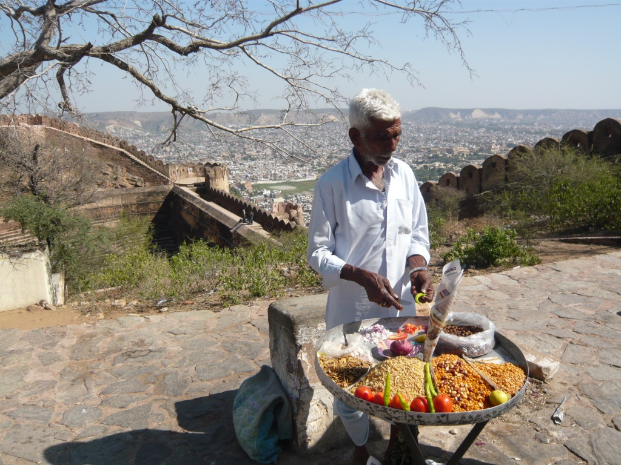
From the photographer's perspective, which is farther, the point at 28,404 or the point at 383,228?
the point at 28,404

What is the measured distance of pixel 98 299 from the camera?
6.29 metres

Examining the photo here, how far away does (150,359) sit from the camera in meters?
4.06

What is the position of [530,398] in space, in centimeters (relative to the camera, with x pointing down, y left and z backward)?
(107, -141, -313)

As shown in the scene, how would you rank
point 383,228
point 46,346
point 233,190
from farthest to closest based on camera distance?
point 233,190
point 46,346
point 383,228

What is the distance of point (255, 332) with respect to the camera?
180 inches

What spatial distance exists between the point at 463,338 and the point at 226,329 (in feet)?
10.1

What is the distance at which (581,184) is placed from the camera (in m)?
9.16

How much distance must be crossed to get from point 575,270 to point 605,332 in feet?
6.53

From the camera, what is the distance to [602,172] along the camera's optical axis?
33.8 ft

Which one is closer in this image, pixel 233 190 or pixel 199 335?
pixel 199 335

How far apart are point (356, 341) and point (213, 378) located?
2003 millimetres

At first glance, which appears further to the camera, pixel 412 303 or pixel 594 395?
pixel 594 395

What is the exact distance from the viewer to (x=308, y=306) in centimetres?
265

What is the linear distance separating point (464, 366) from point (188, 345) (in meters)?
3.03

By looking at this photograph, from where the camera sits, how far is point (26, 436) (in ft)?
9.68

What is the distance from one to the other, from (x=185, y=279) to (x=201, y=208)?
27.4ft

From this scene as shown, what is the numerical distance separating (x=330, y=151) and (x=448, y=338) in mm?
4701

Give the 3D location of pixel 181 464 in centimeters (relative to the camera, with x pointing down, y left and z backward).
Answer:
(125, 69, -262)

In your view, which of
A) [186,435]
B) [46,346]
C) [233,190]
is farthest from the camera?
[233,190]

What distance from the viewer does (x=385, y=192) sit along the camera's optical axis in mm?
2266

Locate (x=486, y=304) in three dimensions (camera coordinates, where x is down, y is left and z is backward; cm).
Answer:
(72, -177, -492)

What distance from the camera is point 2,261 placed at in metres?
5.72
